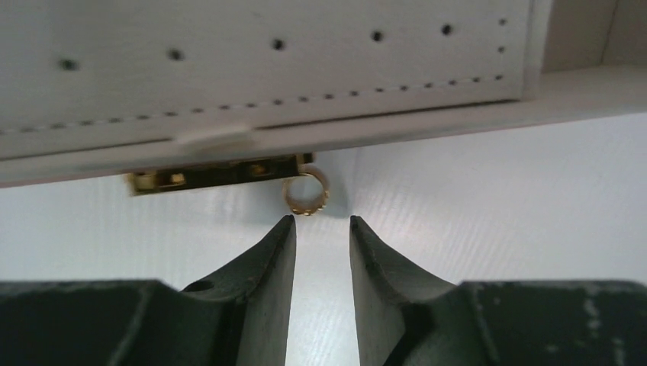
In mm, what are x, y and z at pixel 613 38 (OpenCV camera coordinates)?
(83, -42, 93)

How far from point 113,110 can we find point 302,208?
0.106 meters

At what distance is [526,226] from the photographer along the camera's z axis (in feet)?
0.567

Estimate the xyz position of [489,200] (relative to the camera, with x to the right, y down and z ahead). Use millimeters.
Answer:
(82, 8, 164)

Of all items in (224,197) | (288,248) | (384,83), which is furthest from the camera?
(224,197)

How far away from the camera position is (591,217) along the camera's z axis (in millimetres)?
176

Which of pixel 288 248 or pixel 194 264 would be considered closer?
pixel 288 248

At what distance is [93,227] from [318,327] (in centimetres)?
12.4

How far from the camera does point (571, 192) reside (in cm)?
16.8

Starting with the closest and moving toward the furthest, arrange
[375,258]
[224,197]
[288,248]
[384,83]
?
1. [384,83]
2. [375,258]
3. [288,248]
4. [224,197]

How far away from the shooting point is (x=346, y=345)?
0.634 feet

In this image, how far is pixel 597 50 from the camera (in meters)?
0.095

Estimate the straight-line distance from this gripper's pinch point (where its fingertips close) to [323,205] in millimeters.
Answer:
8

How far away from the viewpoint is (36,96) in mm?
50

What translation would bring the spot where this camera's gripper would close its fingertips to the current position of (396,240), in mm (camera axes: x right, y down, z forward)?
(38, 11, 17)

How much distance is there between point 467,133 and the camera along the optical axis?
0.061 m

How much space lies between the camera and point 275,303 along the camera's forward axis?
0.086 m

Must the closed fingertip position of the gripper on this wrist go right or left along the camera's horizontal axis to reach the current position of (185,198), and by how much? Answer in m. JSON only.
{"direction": "left", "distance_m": 0.060}

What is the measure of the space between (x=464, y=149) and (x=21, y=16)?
0.150 metres

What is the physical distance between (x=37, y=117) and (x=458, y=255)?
0.177m

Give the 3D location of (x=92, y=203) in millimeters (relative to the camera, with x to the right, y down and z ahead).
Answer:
(-100, 8, 140)

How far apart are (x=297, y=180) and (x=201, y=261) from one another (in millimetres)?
63

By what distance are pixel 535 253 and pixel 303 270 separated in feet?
0.424

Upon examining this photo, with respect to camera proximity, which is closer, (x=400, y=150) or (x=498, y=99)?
(x=498, y=99)

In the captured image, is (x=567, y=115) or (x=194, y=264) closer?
(x=567, y=115)

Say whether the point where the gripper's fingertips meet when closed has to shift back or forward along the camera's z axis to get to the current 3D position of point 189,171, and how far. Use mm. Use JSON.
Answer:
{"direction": "back", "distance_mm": 88}

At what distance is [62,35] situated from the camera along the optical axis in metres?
0.048
